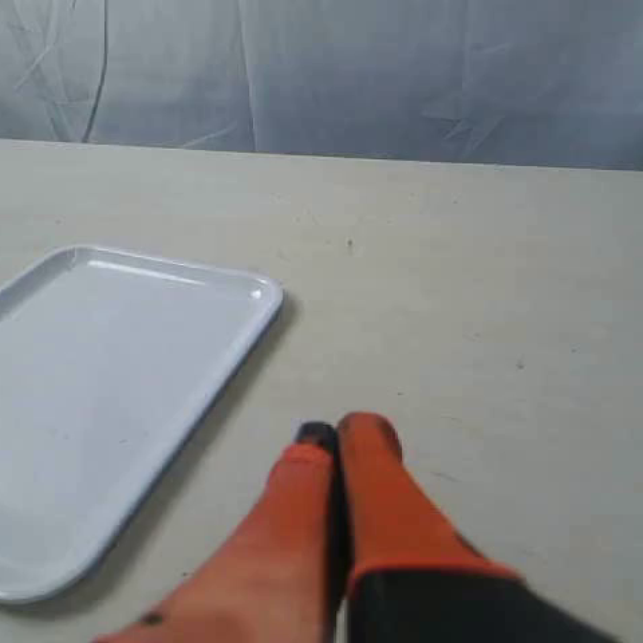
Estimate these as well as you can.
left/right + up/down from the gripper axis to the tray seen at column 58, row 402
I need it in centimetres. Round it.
You'd move 16 centimetres to the left and 12 centimetres down.
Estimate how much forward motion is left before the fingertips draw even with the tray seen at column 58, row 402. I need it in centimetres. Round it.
About 24 centimetres along the axis.
